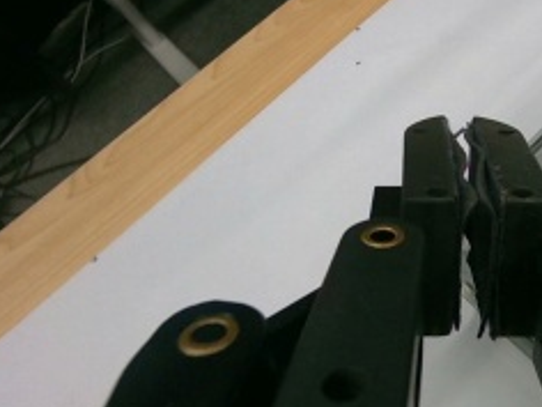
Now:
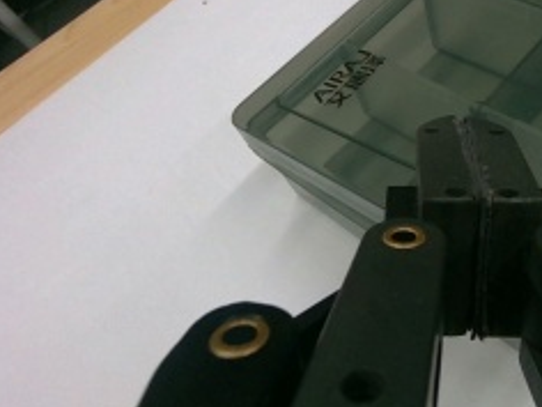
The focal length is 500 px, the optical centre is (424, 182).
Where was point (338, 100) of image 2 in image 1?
out of view
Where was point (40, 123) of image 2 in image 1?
[206, 182]
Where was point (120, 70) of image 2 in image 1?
[279, 132]
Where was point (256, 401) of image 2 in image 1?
on the gripper
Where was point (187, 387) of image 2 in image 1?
on the gripper
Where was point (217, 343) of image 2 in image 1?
on the gripper
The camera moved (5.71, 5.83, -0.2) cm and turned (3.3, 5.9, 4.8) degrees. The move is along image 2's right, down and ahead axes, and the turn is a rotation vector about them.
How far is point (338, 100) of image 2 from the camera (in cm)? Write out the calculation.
Match in image 1: out of view, so can't triangulate
Depth by eye ≈ 17.7 cm
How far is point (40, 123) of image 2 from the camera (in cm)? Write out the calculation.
Match in image 1: (206, 182)
Lens distortion: too large to triangulate
Depth by eye ≈ 26.3 cm
